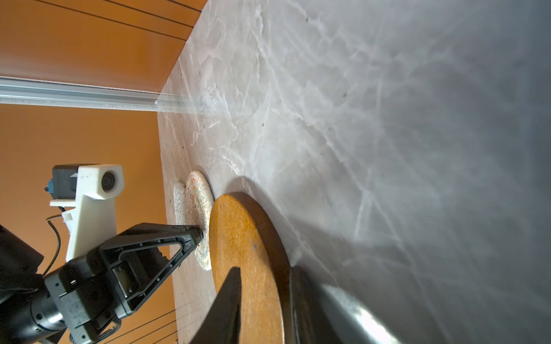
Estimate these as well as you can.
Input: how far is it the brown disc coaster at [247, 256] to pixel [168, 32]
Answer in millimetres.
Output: 292
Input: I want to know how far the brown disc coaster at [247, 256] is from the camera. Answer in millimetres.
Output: 115
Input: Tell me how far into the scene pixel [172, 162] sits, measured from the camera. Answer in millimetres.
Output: 379
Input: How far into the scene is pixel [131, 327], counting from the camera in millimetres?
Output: 571
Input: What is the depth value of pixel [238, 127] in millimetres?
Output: 136
